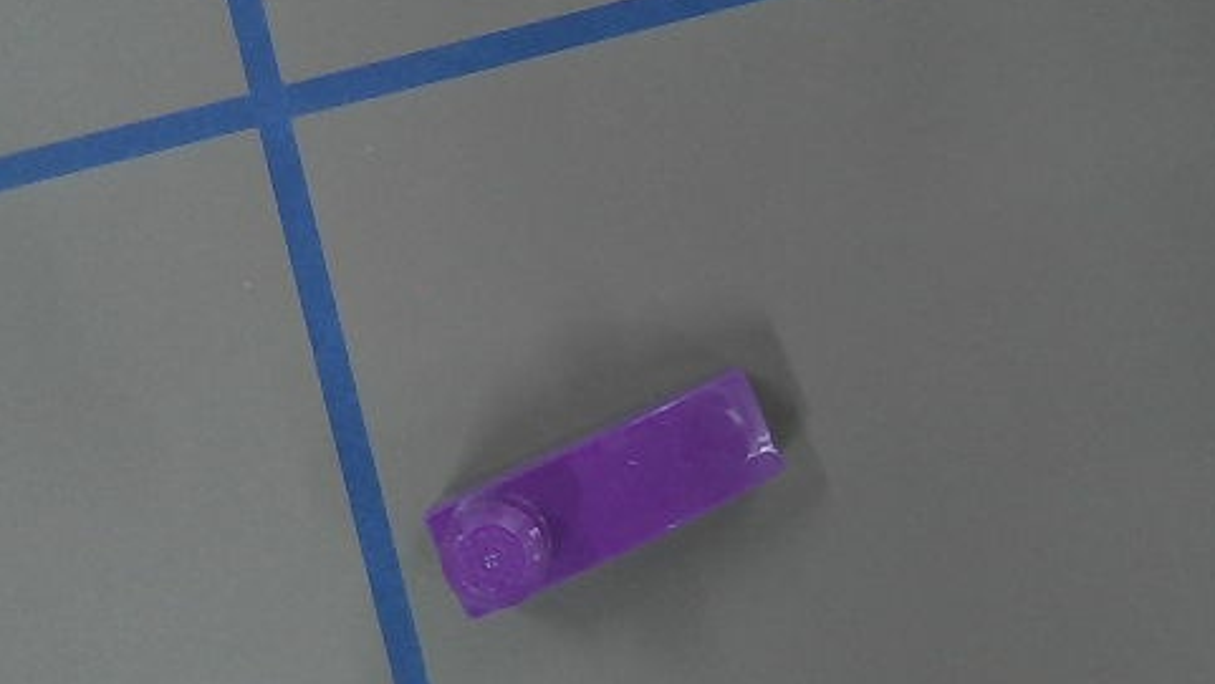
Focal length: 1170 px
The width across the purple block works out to 3.0 centimeters.
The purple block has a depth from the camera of 30.1 centimeters.
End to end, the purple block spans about 9.4 centimeters.
